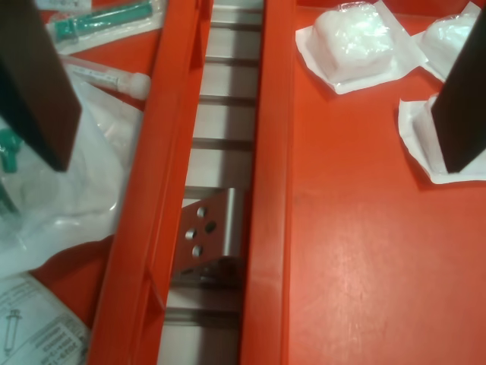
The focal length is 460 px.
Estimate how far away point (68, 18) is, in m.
0.365
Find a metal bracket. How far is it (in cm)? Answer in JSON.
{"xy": [208, 251], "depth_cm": 24.6}
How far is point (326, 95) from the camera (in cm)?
34.2
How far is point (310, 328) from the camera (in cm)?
25.5
